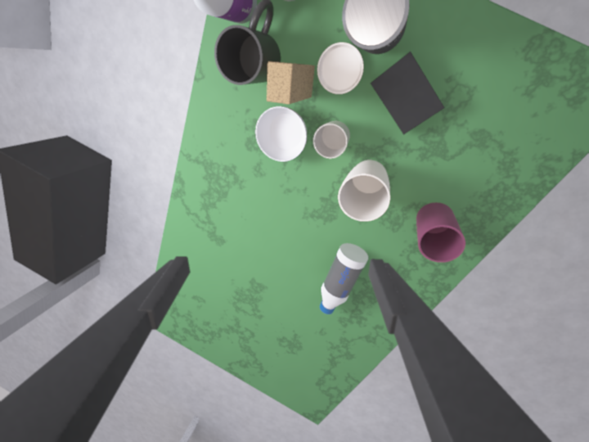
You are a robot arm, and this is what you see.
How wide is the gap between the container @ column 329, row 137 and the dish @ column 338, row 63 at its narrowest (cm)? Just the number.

3.9

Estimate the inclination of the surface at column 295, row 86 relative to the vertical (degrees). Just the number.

0

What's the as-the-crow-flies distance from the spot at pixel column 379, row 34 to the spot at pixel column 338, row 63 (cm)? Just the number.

13.6

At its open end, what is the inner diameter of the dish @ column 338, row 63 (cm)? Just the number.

6.2

